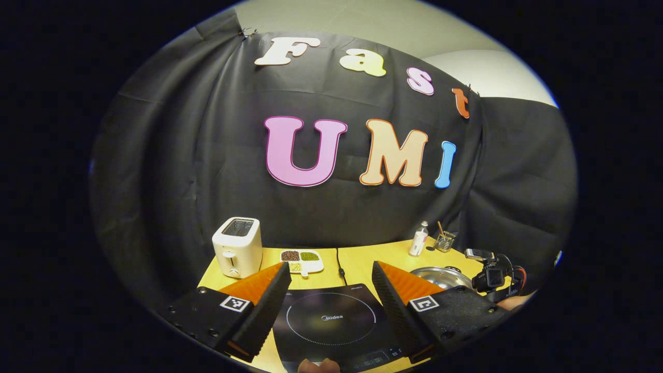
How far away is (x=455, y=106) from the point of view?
0.664 meters

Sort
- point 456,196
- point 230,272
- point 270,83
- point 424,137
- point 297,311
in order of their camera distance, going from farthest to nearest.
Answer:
point 456,196 → point 424,137 → point 270,83 → point 230,272 → point 297,311

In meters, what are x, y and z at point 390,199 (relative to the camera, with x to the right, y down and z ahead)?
(0.260, 0.052, 0.700)

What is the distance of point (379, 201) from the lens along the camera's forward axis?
691 mm

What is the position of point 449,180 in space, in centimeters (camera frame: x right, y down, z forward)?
(67.4, -5.4, 76.9)

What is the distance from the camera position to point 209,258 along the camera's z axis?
0.533 meters

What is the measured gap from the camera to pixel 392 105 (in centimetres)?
59.5

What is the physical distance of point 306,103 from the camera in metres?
0.536

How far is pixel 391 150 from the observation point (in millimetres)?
623

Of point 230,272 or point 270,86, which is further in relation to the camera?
point 270,86

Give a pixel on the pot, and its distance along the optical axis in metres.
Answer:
[440,277], 0.368 metres

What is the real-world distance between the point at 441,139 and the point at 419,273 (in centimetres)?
71.2

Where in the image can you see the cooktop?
[331,321]

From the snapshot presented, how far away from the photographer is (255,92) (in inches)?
19.32

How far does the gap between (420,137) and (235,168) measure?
788 mm

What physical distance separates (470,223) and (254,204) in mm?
1308

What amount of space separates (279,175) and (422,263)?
708 mm

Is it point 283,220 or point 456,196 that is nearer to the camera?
point 283,220

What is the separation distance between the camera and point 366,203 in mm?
679
